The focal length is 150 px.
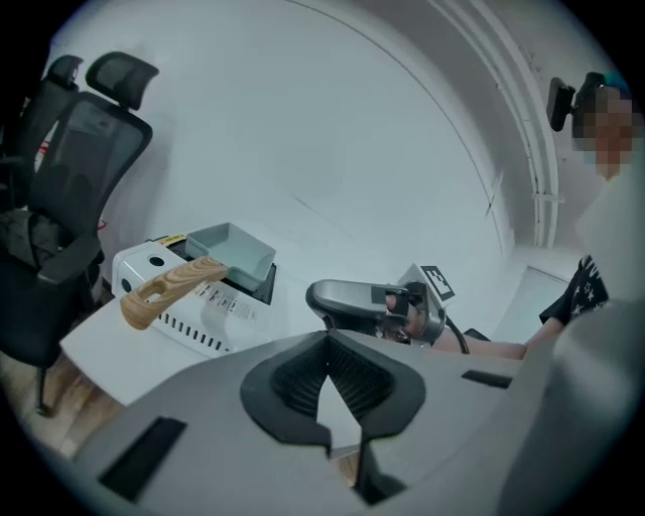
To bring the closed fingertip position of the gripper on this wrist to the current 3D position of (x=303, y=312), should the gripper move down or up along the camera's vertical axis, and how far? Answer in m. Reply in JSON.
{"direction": "down", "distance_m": 0.133}

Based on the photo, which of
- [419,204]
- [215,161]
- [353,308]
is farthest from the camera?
[419,204]

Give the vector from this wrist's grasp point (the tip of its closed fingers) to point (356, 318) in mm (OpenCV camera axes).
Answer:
(24, 6, 31)

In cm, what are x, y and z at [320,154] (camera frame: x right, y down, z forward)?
(-1.1, -44.8, 58.4)

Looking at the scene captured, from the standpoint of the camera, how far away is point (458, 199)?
0.83m

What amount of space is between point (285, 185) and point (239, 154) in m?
0.24

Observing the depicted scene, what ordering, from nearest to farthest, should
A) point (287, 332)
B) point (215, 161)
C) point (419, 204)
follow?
point (287, 332), point (215, 161), point (419, 204)

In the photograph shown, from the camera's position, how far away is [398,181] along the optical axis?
69.7 cm

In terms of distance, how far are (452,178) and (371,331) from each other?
1.19m

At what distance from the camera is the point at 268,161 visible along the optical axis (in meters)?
0.55

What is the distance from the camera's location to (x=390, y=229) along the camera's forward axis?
2.484ft

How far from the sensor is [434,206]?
0.79 meters

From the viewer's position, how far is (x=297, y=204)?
0.62m

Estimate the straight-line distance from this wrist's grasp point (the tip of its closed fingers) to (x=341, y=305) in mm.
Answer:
29

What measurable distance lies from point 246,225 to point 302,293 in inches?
14.89

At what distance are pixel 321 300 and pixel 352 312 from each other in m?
0.03

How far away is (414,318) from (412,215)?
800mm

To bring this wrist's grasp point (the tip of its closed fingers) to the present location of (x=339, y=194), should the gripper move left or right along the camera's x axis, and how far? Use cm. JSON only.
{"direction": "right", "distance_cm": 6.1}

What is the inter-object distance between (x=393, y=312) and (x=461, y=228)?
1255mm

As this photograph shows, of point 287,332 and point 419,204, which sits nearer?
point 287,332

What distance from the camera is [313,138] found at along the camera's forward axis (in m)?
0.56

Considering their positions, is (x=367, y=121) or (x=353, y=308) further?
(x=367, y=121)

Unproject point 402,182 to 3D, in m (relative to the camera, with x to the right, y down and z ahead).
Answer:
(0.417, -0.398, 0.704)

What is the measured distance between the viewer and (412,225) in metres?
0.79

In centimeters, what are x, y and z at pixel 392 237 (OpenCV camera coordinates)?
(37.0, -11.2, 77.3)

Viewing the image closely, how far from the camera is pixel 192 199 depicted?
51.3 cm

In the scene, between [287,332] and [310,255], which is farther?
[310,255]
